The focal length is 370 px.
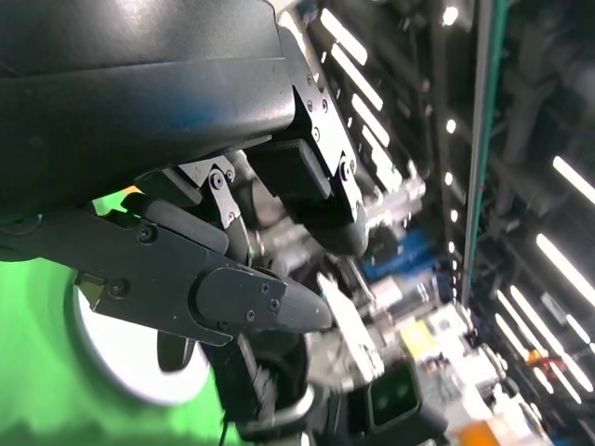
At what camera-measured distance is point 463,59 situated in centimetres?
347.6

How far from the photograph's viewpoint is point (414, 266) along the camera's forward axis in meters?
5.269

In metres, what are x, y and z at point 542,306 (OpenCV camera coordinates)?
(2.886, 0.996, 4.387)

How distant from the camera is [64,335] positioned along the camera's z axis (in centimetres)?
31.2

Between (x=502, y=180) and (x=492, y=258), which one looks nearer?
(x=502, y=180)

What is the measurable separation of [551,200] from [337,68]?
3306 millimetres

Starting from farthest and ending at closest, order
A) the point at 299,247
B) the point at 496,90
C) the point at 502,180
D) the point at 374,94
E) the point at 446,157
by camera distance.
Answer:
the point at 374,94 > the point at 446,157 > the point at 502,180 > the point at 496,90 > the point at 299,247

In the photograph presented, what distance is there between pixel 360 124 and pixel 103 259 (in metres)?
5.530

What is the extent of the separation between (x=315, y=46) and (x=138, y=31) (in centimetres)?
568.6

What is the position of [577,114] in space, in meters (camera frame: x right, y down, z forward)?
(2.007, -0.801, 2.652)

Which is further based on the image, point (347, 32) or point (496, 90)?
point (347, 32)

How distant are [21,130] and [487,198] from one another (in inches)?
191.99

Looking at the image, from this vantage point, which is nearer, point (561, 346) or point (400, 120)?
point (561, 346)

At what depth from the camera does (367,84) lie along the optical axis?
17.276 feet

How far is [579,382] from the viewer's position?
406.4 cm

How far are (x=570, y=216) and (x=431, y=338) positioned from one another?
274.2 centimetres

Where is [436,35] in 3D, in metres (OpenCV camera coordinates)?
(1.238, -1.758, 3.393)

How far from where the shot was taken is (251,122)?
0.092 m

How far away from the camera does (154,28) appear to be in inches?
2.86

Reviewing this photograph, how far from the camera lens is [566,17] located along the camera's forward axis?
2.280 meters

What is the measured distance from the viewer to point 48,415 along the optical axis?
0.269m

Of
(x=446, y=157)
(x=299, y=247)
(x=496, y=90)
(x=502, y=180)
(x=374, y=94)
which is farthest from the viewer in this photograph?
(x=374, y=94)

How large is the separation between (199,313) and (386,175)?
5.386 metres
